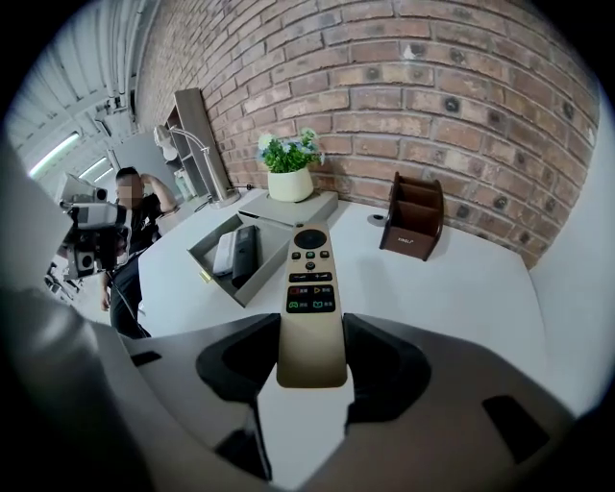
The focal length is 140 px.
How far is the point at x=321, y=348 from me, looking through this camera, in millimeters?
82
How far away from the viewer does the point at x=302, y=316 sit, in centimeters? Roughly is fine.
10
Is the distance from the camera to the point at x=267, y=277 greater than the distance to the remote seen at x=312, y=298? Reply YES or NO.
YES
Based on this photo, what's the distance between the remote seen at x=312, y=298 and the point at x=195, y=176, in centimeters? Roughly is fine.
109
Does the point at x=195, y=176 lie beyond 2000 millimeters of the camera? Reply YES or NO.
NO
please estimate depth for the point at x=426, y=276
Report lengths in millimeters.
227
